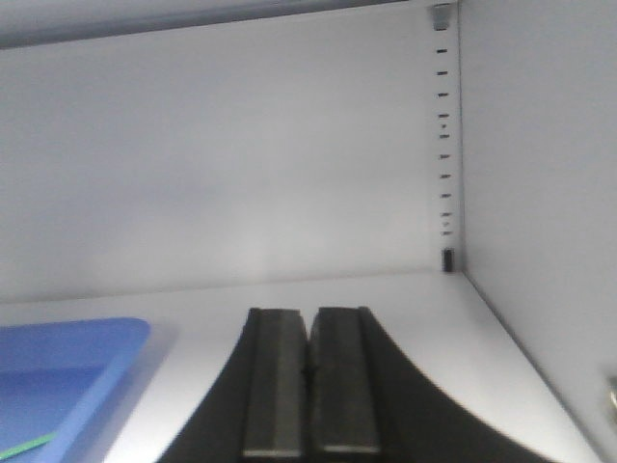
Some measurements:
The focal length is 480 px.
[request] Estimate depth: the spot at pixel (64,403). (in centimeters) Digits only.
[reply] 32.3
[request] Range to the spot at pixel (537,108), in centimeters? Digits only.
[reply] 30.2
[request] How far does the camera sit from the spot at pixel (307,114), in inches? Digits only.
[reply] 18.9
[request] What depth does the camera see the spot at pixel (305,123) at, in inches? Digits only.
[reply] 19.0
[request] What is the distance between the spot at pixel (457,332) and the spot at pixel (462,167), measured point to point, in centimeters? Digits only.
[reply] 18.1
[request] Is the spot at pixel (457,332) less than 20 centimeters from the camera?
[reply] no
